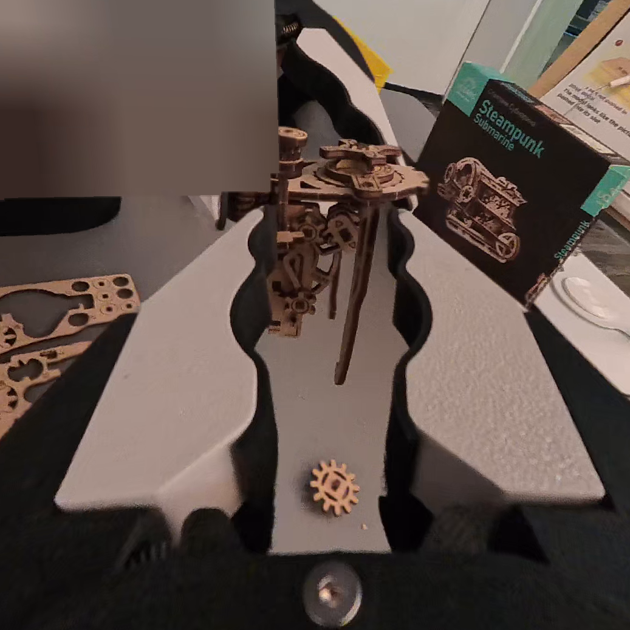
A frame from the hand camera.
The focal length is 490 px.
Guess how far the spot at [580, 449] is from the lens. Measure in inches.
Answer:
2.7 in.
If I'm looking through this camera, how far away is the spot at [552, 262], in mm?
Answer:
399 mm.
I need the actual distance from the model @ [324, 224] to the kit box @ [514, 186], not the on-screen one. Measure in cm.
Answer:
33.0 cm.
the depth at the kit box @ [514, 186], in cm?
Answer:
41.9 cm.
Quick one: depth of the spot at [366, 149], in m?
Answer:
0.160 m.
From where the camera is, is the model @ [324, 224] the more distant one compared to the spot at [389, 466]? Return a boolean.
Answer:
False
